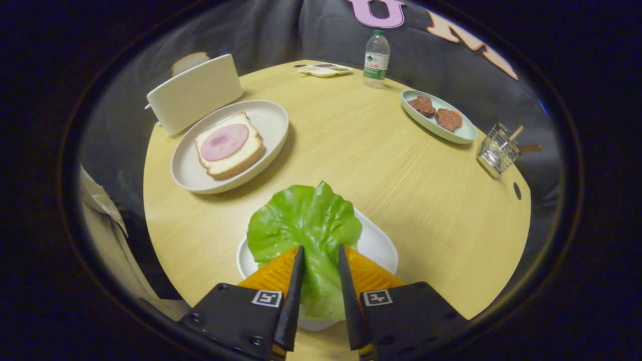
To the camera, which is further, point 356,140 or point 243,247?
point 356,140

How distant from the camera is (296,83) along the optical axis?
0.376 m

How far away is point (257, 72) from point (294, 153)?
2.059ft

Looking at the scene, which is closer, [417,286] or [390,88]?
[417,286]

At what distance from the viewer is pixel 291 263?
10.9 cm

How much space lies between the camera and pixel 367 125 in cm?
26.9

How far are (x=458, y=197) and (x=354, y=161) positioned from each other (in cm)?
17.6

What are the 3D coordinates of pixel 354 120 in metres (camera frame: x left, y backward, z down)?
(-0.053, -0.276, -0.140)

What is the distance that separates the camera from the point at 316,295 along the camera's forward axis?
0.332 feet

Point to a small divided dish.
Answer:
(323, 70)

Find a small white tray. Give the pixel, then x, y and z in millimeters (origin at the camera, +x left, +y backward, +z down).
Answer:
[377, 245], at (-55, -156, 71)

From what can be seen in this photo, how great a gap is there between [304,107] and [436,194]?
0.303m

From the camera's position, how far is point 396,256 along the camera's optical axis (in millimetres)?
147

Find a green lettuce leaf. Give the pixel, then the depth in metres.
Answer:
(306, 220), 0.143 metres

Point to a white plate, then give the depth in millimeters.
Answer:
(273, 118), 250 millimeters

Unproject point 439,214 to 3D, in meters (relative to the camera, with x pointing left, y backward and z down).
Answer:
(-0.154, -0.181, 0.042)

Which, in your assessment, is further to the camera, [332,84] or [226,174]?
[332,84]

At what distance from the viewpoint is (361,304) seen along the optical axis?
0.060 meters

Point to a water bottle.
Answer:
(376, 58)

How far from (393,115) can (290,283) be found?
0.355m

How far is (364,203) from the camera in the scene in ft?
0.635

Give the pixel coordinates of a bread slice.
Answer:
(189,61)

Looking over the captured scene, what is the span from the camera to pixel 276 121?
0.246 meters
